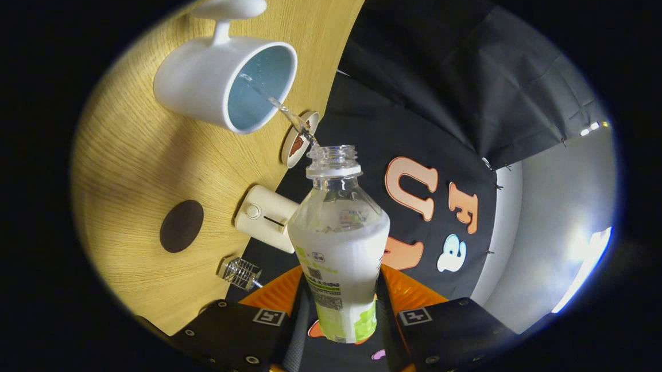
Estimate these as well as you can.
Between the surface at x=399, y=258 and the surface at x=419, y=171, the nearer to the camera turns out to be the surface at x=399, y=258.
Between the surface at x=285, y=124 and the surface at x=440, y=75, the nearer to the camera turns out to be the surface at x=285, y=124.
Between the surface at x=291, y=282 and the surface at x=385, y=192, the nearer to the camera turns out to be the surface at x=291, y=282.
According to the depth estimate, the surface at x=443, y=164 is 88.4 cm from the camera.
